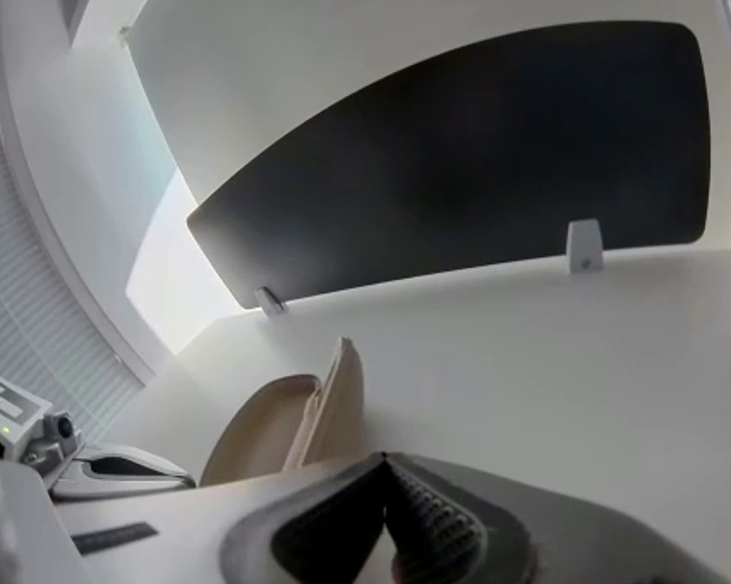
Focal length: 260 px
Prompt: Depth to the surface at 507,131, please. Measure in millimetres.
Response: Close to 214 mm.

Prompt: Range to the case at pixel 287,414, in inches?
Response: Around 8 in.

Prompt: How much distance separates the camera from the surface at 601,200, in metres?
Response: 0.20 m.

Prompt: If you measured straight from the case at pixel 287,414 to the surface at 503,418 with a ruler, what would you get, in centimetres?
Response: I get 18 cm.

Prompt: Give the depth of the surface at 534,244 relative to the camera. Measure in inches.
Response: Depth: 10 in.

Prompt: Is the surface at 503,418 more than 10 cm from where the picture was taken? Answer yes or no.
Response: Yes

